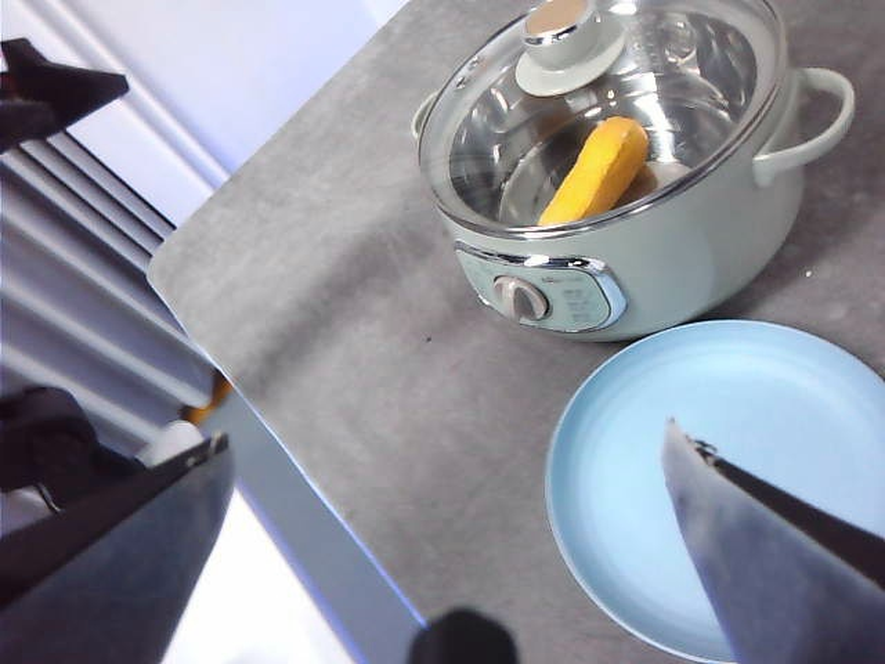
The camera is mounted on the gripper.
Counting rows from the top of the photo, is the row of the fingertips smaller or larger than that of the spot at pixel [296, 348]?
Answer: larger
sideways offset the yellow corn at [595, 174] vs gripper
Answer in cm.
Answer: right 10.2
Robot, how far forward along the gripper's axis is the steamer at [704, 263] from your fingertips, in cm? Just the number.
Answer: 25.2
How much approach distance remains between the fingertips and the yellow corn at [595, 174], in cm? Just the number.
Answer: 33.9
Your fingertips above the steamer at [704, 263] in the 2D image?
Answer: no
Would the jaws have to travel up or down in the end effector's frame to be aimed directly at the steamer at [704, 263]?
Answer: down
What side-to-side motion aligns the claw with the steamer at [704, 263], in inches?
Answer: right 6.0
